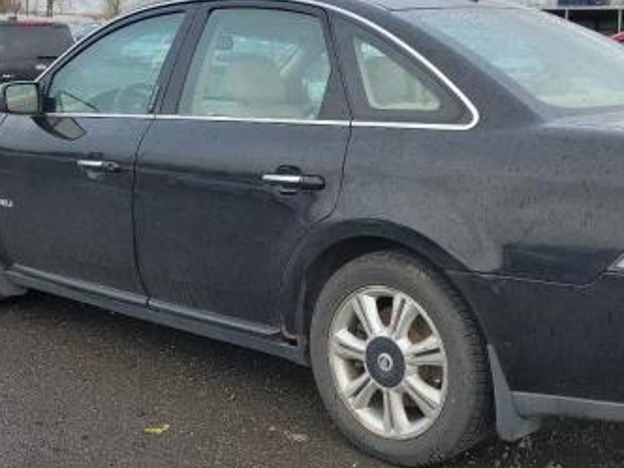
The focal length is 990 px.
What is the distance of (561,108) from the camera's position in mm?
3160

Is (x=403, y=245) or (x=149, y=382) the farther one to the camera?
(x=149, y=382)

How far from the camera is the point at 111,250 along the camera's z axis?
4.33 m

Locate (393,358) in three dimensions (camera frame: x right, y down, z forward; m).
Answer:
(0.28, 0.42, 3.33)

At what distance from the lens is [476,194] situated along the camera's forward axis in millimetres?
3013

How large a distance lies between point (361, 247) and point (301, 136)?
18.8 inches

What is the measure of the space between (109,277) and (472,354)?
6.28 ft

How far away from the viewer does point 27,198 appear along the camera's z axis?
4.79m

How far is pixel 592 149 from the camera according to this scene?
9.33 feet

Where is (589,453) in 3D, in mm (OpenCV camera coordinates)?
(993, 789, 3483)

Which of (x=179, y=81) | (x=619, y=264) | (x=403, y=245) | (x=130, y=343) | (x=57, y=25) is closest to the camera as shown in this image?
(x=619, y=264)

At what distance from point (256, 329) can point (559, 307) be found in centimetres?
133

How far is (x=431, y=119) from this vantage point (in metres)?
3.23

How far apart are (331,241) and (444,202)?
48cm

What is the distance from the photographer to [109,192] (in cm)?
428

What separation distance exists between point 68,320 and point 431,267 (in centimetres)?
270

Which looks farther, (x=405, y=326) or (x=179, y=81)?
(x=179, y=81)

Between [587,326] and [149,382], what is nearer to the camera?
[587,326]

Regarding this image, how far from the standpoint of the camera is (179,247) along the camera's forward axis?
3989 millimetres

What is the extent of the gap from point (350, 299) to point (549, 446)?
0.93 meters

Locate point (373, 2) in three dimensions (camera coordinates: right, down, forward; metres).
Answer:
(0.23, -0.85, 3.66)

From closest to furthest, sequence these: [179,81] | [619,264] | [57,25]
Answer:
[619,264]
[179,81]
[57,25]

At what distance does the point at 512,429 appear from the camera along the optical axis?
3071mm
